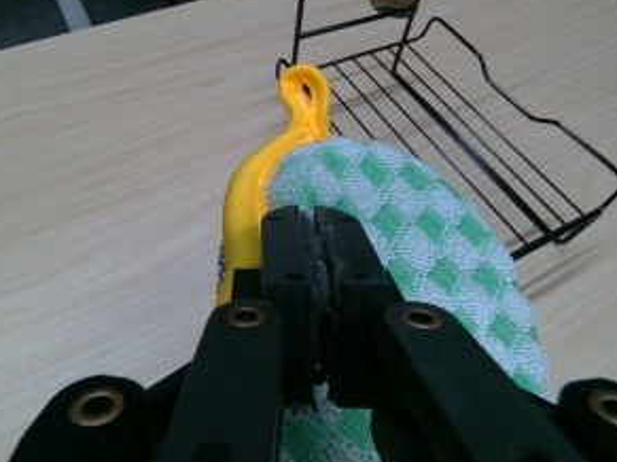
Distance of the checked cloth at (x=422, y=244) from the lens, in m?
0.136 m.
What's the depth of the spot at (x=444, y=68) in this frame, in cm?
42.3 cm.
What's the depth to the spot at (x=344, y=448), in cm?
9.2 cm.
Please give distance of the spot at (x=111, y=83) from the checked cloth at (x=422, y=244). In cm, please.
32.7 cm.
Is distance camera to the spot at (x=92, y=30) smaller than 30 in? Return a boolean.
True
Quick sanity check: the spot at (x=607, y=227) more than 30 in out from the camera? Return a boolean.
False
